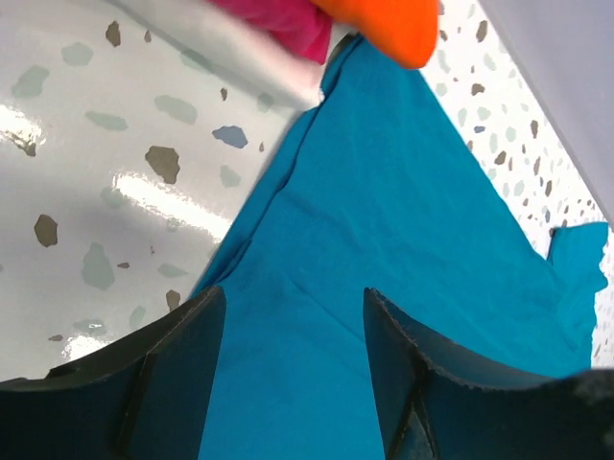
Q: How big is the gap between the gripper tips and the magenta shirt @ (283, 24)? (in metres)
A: 0.117
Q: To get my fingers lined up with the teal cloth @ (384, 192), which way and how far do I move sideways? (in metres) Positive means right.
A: 0.060
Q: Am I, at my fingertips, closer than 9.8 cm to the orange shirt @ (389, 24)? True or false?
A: false
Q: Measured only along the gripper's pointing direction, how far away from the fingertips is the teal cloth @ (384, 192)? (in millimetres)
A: 121
